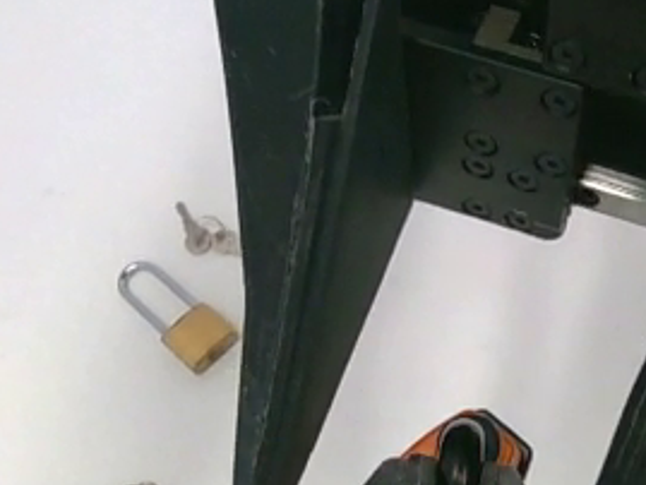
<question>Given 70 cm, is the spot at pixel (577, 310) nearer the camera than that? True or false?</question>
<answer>true</answer>
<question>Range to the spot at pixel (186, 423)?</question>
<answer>49.6 cm</answer>
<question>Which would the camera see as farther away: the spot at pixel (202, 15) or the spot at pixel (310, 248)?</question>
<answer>the spot at pixel (202, 15)</answer>
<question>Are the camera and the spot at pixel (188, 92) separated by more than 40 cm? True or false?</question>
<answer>true</answer>
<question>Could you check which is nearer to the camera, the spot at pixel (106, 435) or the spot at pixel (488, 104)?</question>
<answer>the spot at pixel (488, 104)</answer>
